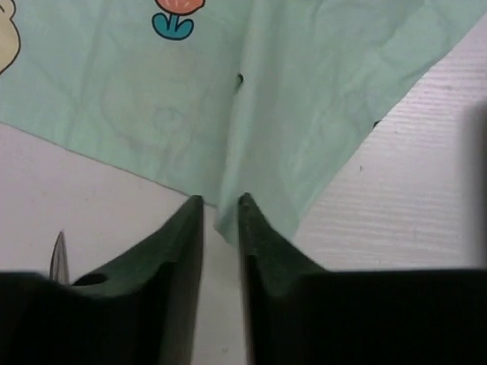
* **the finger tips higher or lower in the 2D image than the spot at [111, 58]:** lower
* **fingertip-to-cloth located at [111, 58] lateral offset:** 7.2 centimeters left
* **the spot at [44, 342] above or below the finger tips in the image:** below
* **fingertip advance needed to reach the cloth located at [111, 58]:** 12.8 centimeters
